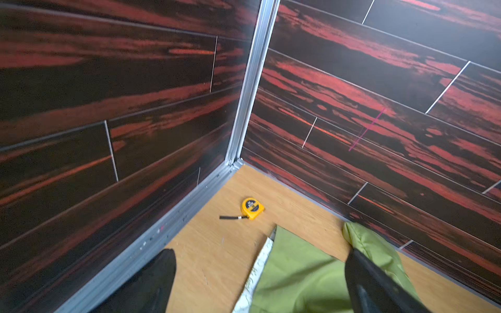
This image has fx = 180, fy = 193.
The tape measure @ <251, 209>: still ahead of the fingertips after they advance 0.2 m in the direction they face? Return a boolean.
True
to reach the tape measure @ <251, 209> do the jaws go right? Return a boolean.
False
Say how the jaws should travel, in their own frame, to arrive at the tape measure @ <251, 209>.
Left 0.016 m, then down 0.263 m, then forward 0.336 m
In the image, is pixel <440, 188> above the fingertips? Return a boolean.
True
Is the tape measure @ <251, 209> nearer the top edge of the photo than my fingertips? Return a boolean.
True
